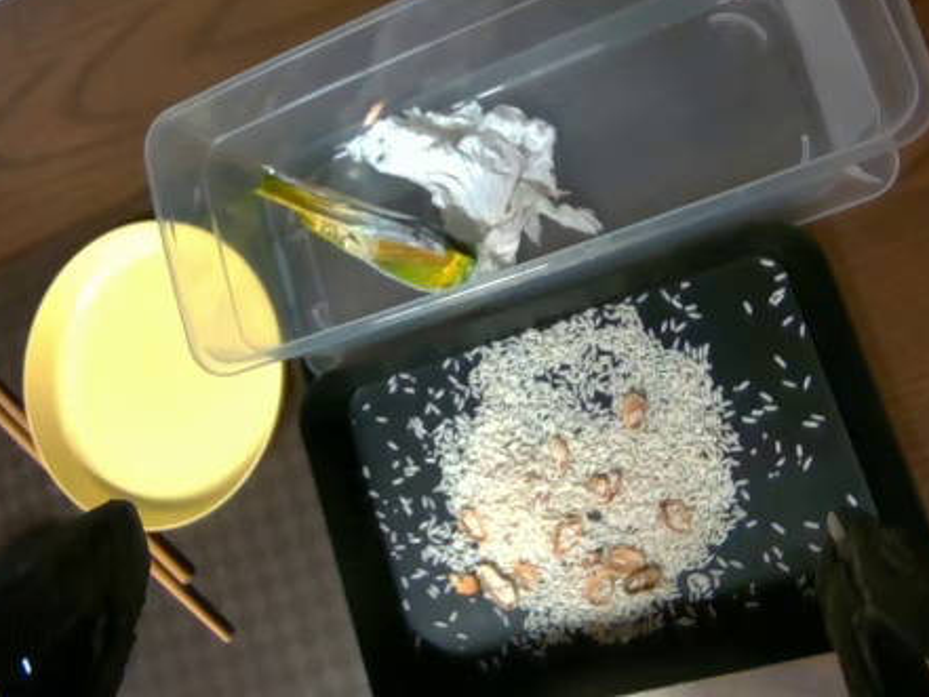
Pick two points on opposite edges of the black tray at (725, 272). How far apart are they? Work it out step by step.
Actual size ~ 28.6 cm
Opposite edges: (342, 576), (882, 410)
Size in the image = sqrt((882 - 342)**2 + (576 - 410)**2) = 565 px
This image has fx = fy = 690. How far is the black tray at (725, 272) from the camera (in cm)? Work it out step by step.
Depth = focal length * actual size / size in the image = 690 * 28.6 / 565 = 34.9 cm
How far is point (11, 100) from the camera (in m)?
0.480
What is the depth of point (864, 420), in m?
0.323
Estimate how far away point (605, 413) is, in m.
0.357
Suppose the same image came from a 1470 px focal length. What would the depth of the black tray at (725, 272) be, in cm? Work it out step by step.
Depth = focal length * actual size / size in the image = 1470 * 28.6 / 565 = 74.4 cm
